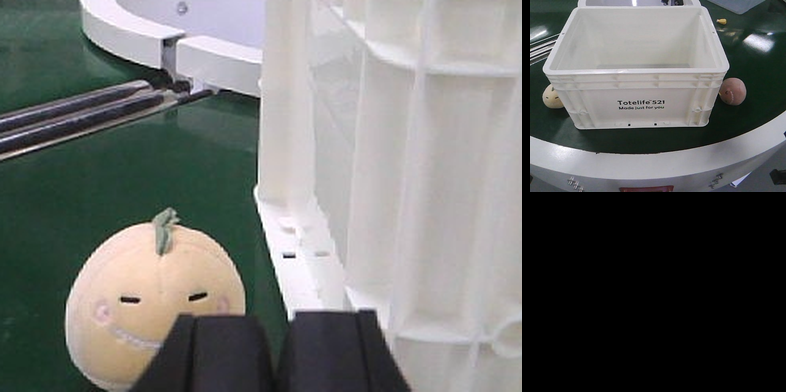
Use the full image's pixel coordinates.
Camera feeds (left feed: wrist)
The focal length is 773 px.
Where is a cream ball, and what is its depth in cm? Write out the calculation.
Location: (155, 306)
Edge pixels: (67, 349), (220, 246)
Size in the image = √((220 − 67)² + (349 − 246)²) = 184 px
Physical size ≈ 7.9 cm
Depth = focal length × physical size / size in the image = 773 × 7.9 / 184 = 33.2 cm
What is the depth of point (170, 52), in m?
0.760
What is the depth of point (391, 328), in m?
0.256
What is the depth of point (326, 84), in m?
0.373
